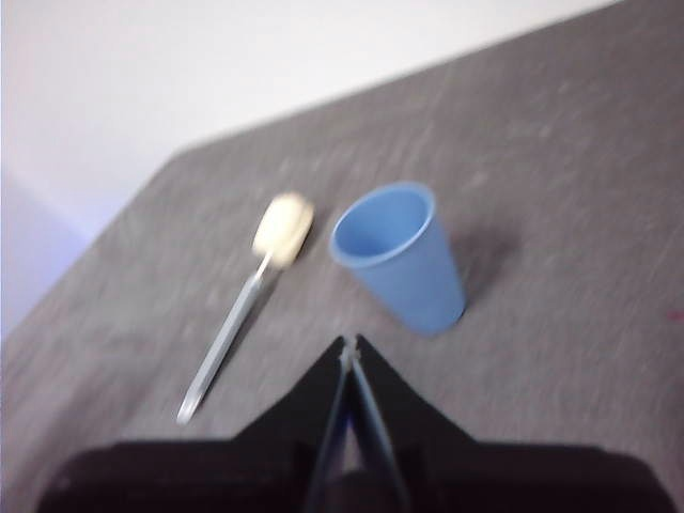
Operator: Moving the cup seen at x=401, y=257 and the brush seen at x=249, y=289 only sideways so that one eclipses the other as seen from the camera, which does the eclipsing, the brush seen at x=249, y=289 or the cup seen at x=401, y=257?
Robot: The cup.
Operator: Reading the image from right to left, which do you come to first, the cup seen at x=401, y=257 or the brush seen at x=249, y=289?
Robot: The cup.
Operator: Working leftmost-first in the camera view, which should be grasped before the other, the cup seen at x=401, y=257 or the brush seen at x=249, y=289?
Robot: The brush.
